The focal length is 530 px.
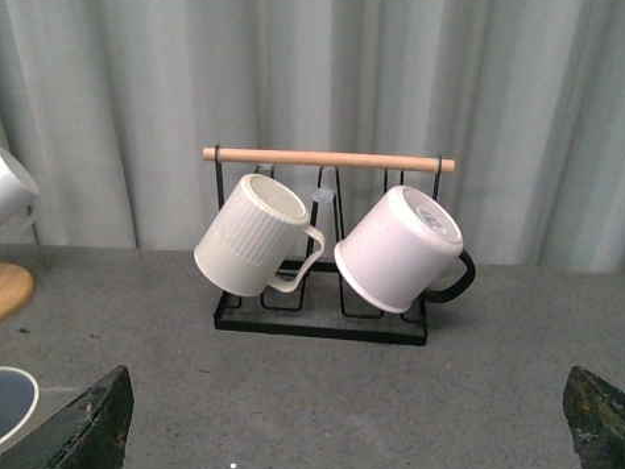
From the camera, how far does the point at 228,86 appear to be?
23.83 inches

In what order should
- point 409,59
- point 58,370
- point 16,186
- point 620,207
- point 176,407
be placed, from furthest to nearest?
point 620,207 > point 409,59 > point 16,186 > point 58,370 > point 176,407

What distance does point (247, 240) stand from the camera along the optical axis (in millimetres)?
482

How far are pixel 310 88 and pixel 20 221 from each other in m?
0.399

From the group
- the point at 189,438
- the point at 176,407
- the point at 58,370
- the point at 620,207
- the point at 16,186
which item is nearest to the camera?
the point at 189,438

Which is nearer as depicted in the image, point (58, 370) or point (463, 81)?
point (58, 370)

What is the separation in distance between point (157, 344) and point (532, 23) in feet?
1.703

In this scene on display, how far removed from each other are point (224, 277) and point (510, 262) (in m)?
0.399

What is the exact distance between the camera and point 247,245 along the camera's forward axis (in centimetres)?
48.4

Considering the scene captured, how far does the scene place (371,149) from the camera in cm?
67.3

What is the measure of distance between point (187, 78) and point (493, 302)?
0.434m

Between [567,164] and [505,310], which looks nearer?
[505,310]

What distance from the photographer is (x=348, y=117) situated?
0.640m

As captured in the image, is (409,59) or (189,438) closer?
(189,438)

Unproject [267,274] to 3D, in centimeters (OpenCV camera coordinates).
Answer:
(-4.5, 4.0, 51.1)

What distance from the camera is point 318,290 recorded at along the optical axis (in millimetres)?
622

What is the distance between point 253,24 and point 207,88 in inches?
3.45

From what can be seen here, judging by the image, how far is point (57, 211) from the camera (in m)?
0.684

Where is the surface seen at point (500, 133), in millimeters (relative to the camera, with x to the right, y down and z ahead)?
(224, -120, 641)

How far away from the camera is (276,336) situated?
1.797 feet

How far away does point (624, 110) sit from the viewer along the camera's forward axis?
0.612 metres

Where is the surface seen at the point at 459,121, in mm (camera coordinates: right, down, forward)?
(176, -135, 643)

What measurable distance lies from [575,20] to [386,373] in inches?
15.99
